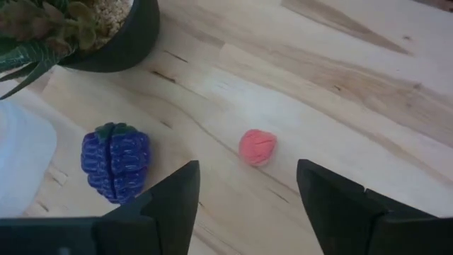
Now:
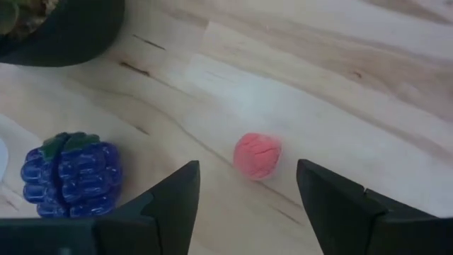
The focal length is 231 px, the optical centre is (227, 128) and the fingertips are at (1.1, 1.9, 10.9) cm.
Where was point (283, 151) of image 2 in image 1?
[278, 143]
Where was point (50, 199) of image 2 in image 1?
[102, 170]
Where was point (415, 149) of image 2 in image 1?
[380, 148]
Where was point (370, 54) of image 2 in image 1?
[347, 73]
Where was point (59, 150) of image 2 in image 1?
[110, 134]
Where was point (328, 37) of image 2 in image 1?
[316, 58]
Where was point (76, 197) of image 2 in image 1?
[119, 171]
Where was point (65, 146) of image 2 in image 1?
[114, 132]
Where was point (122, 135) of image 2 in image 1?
[150, 128]
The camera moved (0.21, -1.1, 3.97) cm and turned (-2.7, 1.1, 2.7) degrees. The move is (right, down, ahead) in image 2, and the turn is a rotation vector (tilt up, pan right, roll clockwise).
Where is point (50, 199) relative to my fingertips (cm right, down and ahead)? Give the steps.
In image 1: (102, 170)
Lens distortion: small
With the camera's turn undone = (102, 170) rotated by (2.7, -1.1, -2.7) degrees = (99, 165)
Disparity in x = 99 − 50 = 49 px
Pixels from centre = 99 − 227 = -128 px
Depth = (focal length × move right − pixels from centre × move ahead) / disparity = (231 × 0.21 − (-128) × 3.97) / 49 = (48.51 − (-508.16)) / 49 = 556.67 / 49 = 11.4 cm
Right of the camera = (x − centre x) × depth / focal length = (50 − 227) × 11.4 / 231 = -8.7 cm
Down from the camera = (y − centre y) × depth / focal length = (199 − 128) × 11.4 / 231 = 3.5 cm
Offset = (right, down, depth) − fingertips = (-8.7, 3.5, 11.4) − (1.1, 1.9, 10.9) = (-9.8, 1.6, 0.5) cm
Is that point where the fingertips would close? no
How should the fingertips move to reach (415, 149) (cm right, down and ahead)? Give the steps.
In image 1: (380, 148)
Lens distortion: small
With the camera's turn undone = (380, 148) rotated by (2.7, -1.1, -2.7) degrees = (374, 130)
Disparity in x = 374 − 415 = -41 px
Pixels from centre = 374 − 227 = 147 px
Depth = (focal length × move right − pixels from centre × move ahead) / disparity = (231 × 0.21 − 147 × 3.97) / (-41) = (48.51 − 583.59) / (-41) = -535.08 / (-41) = 13.1 cm
Right of the camera = (x − centre x) × depth / focal length = (415 − 227) × 13.1 / 231 = 10.7 cm
Down from the camera = (y − centre y) × depth / focal length = (149 − 128) × 13.1 / 231 = 1.2 cm
Offset = (right, down, depth) − fingertips = (10.7, 1.2, 13.1) − (1.1, 1.9, 10.9) = (9.6, -0.7, 2.2) cm
Is that point where the fingertips would close? no
